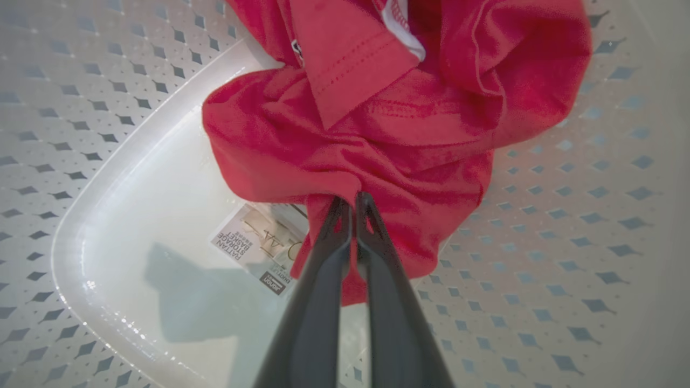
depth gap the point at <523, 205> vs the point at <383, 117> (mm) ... 40
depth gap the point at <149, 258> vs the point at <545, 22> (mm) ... 51
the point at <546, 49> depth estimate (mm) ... 115
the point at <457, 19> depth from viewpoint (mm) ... 108
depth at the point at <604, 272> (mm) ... 106
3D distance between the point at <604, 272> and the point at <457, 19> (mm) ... 123
